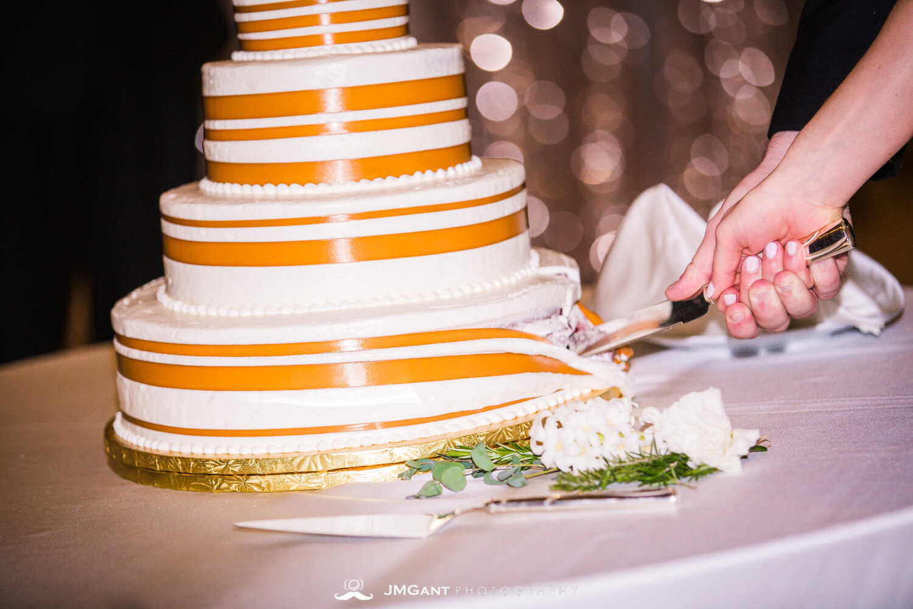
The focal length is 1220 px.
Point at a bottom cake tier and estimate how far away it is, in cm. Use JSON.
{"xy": [353, 371], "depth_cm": 82.5}
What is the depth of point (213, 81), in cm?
90.0
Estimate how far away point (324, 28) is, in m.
0.895
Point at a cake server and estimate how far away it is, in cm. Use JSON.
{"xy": [490, 506], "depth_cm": 72.0}
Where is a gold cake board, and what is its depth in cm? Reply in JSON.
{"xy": [299, 464], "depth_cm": 81.5}
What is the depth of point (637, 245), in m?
1.137
